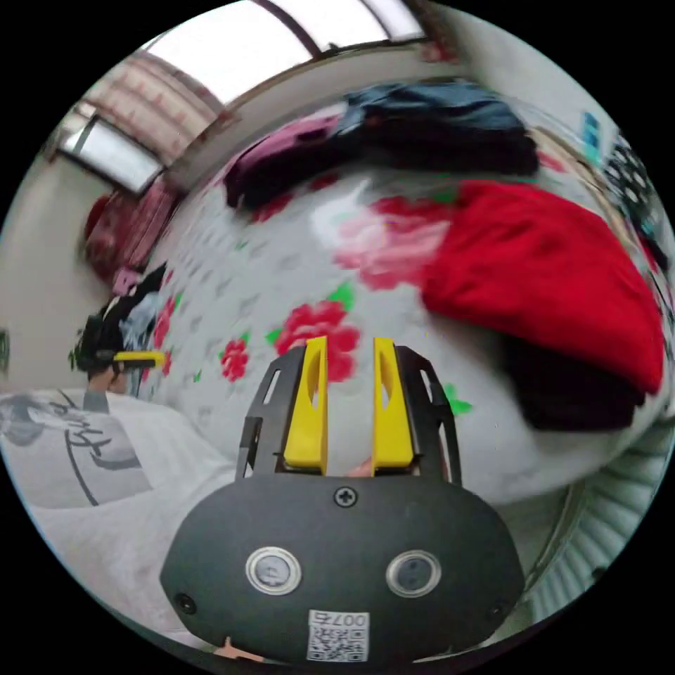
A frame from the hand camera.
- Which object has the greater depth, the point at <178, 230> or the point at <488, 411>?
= point at <178, 230>
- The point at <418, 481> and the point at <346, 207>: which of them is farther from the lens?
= point at <346, 207>
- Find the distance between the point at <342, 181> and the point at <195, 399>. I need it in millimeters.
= 673
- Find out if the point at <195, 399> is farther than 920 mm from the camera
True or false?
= false
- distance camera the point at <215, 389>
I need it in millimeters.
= 382
